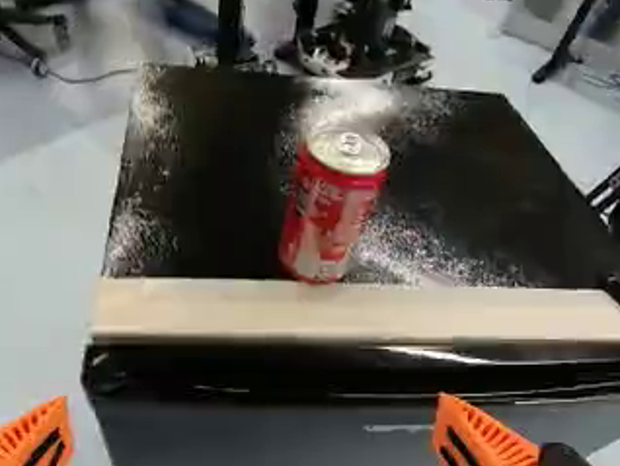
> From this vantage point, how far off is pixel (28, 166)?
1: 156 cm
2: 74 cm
1
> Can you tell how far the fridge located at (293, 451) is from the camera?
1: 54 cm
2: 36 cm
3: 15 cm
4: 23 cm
2
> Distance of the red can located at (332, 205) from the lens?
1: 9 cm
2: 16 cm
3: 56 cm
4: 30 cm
4
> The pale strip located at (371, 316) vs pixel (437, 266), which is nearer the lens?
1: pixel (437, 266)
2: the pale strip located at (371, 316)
2
